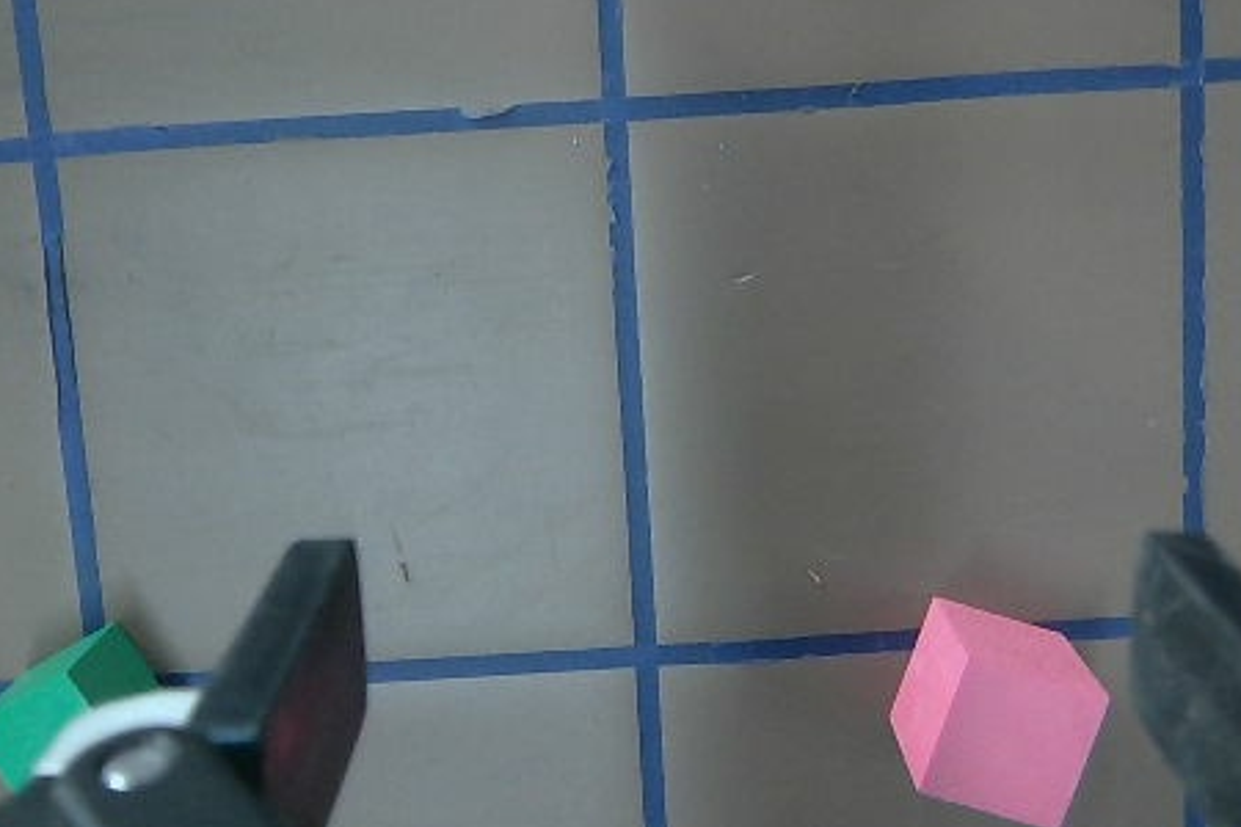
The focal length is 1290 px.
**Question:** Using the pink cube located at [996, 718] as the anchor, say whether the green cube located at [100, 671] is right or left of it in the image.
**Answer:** left

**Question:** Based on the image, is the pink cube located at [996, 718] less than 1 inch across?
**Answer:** nope

